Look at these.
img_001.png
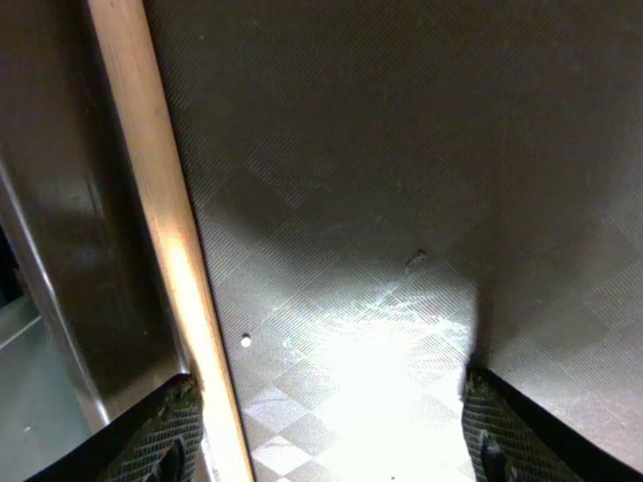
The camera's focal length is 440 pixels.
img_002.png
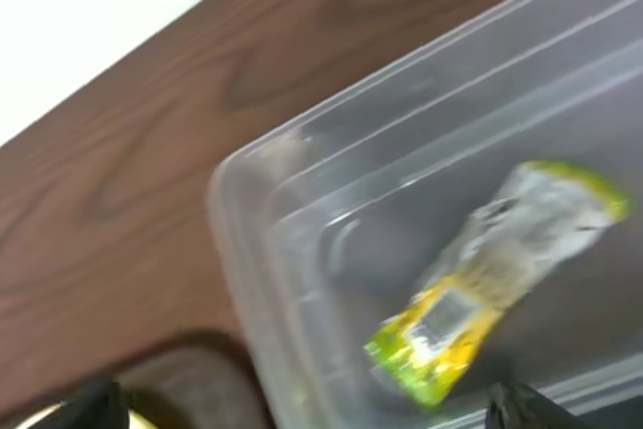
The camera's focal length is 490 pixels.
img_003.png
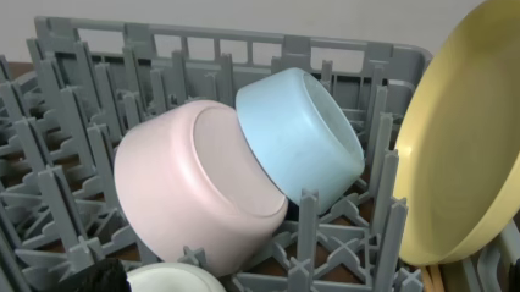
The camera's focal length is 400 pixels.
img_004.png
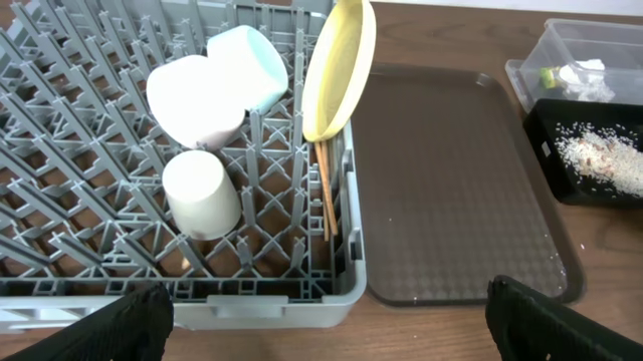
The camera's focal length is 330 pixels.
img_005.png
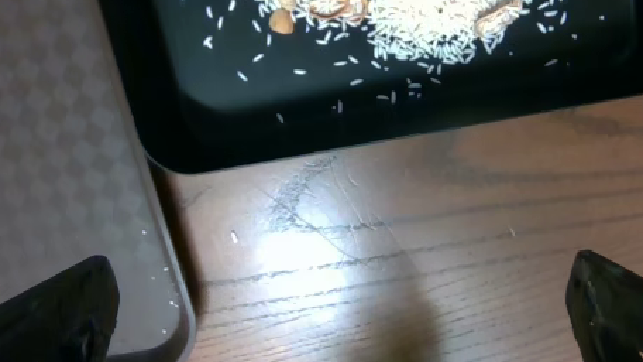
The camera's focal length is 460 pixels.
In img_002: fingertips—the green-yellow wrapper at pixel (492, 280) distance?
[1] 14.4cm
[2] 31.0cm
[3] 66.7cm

1

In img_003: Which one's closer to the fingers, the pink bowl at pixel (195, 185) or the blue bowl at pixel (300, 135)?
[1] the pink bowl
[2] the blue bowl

1

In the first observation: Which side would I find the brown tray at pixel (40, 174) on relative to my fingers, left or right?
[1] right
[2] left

2

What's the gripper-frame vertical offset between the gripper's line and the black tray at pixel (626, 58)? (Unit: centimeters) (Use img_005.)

0.3cm up

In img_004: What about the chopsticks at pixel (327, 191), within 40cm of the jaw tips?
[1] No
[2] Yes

2

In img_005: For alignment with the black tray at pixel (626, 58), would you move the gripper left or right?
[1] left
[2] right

2

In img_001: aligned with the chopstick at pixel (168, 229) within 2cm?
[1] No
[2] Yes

1

